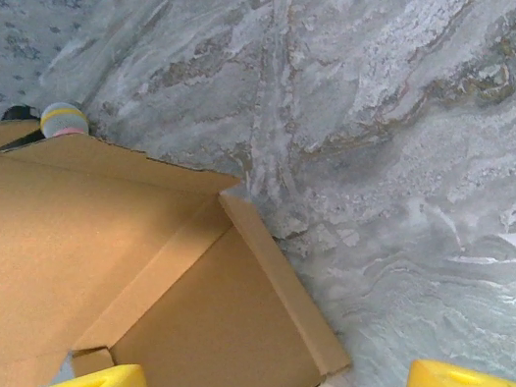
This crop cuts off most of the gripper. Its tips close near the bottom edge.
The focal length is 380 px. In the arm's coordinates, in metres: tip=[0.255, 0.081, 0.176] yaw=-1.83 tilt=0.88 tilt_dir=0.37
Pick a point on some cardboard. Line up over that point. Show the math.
Cardboard: at (105, 252)
Spot straight below the gripper: (438, 346)
Error right in the picture ≈ -0.176 m
Error up in the picture ≈ 0.062 m
Picture right, in the arm's axes = (cos(yaw), sin(yaw)) = (cos(-1.83), sin(-1.83)) = (-0.256, -0.967)
Picture up, in the arm's axes = (-sin(yaw), cos(yaw)) = (0.967, -0.256)
Move = error right · picture right + error up · picture up = -0.176 · (-0.256, -0.967) + 0.062 · (0.967, -0.256) = (0.105, 0.154) m
New position = tip + move = (0.255, 0.081) + (0.105, 0.154) = (0.360, 0.235) m
Length of the move = √(0.105² + 0.154²) = 0.186 m
Already lined up (within 0.02 m)? 0.186 ≥ 0.02, so no
